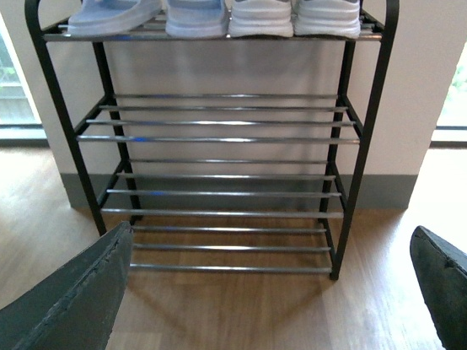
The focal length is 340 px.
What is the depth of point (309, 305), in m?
0.647
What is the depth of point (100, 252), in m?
0.083
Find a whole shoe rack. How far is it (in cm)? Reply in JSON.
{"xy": [314, 224], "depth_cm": 82.5}
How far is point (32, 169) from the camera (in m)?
1.079
